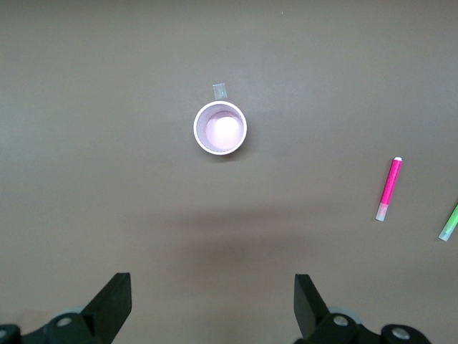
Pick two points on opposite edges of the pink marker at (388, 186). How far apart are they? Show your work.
Actual size ~ 13.2 cm
Endpoints: (379, 220), (398, 157)
Apparent size = sqrt((398 - 379)**2 + (220 - 157)**2) = 66 px
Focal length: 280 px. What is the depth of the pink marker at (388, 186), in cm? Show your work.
Depth = focal length * actual size / apparent size = 280 * 13.2 / 66 = 56.0 cm
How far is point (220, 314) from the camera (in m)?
0.606
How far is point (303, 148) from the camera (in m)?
0.550
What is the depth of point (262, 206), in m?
0.570
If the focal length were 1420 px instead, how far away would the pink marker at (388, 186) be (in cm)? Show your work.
Depth = focal length * actual size / apparent size = 1420 * 13.2 / 66 = 284.0 cm
